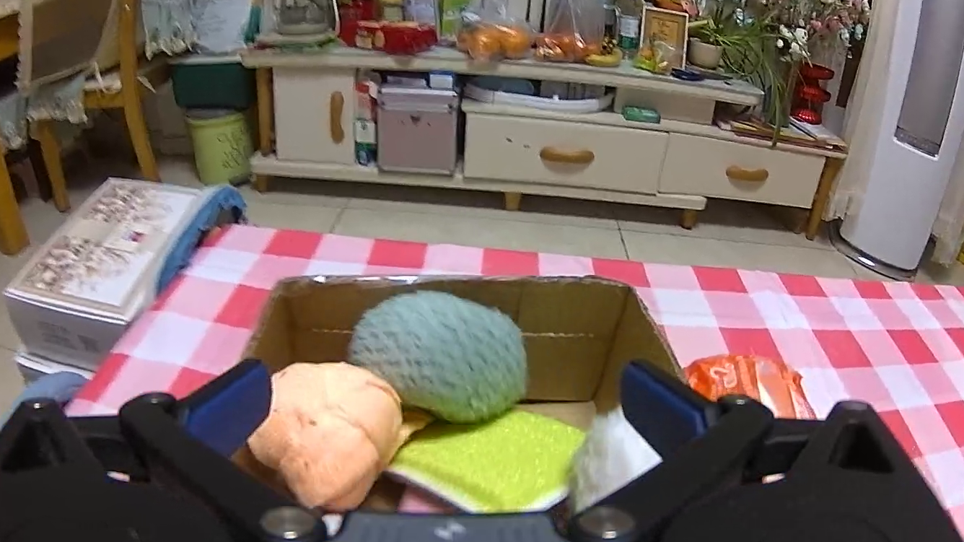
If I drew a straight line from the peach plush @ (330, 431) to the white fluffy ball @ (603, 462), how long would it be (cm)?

11.2 centimeters

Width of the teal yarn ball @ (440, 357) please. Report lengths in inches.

2.4 inches

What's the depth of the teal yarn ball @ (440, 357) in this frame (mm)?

259 millimeters

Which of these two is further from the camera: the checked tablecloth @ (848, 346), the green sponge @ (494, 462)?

the checked tablecloth

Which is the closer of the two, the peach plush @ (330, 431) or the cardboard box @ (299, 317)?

the peach plush

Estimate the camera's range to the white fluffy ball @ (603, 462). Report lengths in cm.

19.1 centimeters

